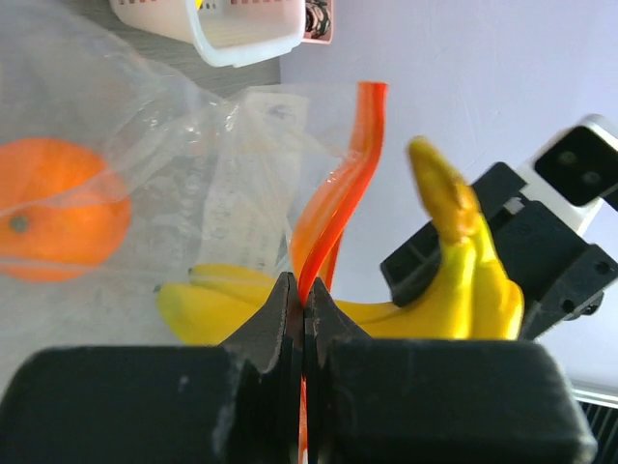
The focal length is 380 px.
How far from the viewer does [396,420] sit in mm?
30

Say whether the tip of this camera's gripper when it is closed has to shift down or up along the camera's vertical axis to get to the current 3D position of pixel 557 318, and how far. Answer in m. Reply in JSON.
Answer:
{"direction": "down", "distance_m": 0.026}

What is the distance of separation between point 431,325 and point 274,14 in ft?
1.516

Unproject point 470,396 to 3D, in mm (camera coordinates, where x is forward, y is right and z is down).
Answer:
(31, 13, 14)

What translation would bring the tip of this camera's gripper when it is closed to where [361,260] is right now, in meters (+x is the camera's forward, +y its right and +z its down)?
(0.713, 0.121, 0.042)

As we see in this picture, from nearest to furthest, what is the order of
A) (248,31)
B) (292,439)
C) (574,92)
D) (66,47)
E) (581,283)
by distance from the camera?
(292,439) < (581,283) < (66,47) < (248,31) < (574,92)

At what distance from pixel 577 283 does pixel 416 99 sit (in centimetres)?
55.5

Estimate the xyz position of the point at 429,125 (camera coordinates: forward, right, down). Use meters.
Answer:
(0.697, 0.220, -0.201)

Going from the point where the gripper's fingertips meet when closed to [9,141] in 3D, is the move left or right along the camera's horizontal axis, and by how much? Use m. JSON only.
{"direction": "left", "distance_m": 0.204}

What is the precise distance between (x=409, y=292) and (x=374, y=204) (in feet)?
2.081

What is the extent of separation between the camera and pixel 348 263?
2.880ft

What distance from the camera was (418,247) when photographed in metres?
0.234

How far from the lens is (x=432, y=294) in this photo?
0.519ft

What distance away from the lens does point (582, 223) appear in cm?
23.3

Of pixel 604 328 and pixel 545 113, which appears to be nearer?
pixel 545 113

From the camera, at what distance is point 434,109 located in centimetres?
68.4

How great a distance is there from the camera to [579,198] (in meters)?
0.233

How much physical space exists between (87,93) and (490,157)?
63.3 cm

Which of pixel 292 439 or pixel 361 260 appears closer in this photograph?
pixel 292 439

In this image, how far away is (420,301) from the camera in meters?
0.162

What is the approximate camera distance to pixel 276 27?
460 mm

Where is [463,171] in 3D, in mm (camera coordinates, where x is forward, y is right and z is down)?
(710, 289, -117)

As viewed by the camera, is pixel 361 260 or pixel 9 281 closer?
pixel 9 281

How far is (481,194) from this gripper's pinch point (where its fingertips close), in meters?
0.137

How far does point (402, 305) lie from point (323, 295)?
0.065 meters

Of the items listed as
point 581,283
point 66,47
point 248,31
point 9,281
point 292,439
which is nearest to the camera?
point 292,439

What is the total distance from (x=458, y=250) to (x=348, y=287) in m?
0.771
